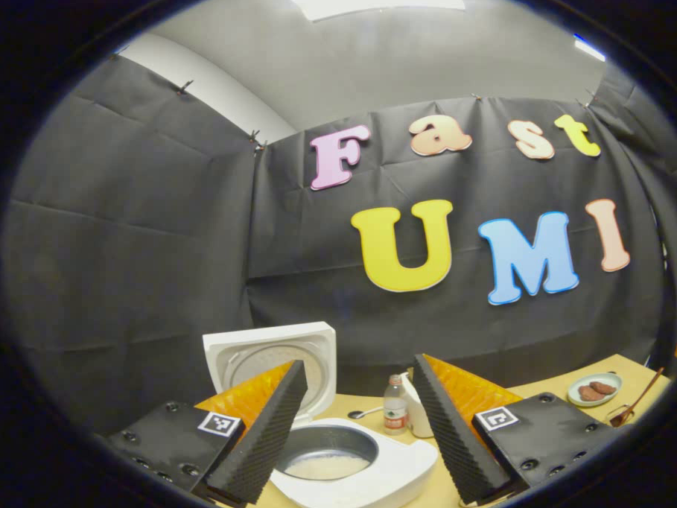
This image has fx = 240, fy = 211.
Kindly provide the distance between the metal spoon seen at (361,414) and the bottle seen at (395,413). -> roughly 23.7 cm
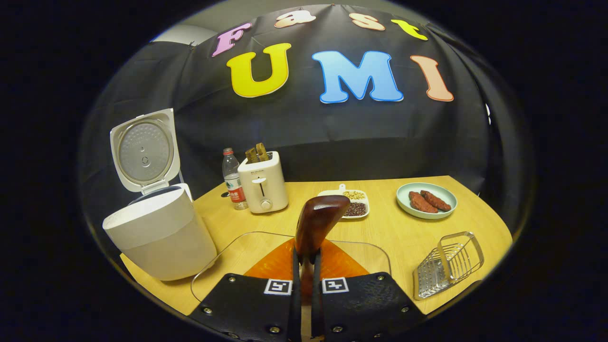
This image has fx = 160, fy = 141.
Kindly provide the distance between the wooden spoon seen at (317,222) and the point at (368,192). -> roughly 46.1 cm
